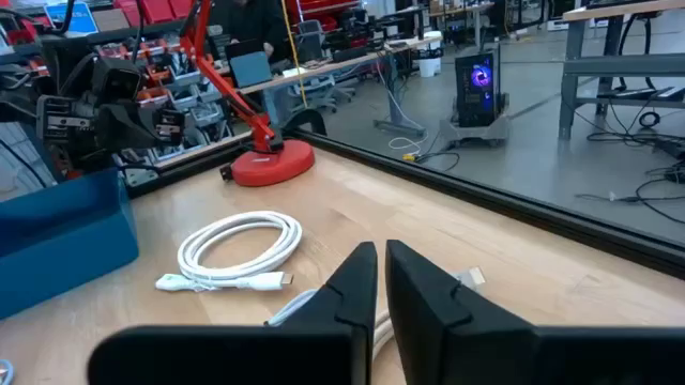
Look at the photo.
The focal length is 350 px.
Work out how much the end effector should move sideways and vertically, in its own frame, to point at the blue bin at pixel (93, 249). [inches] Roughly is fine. left by 12 inches; down by 6 inches
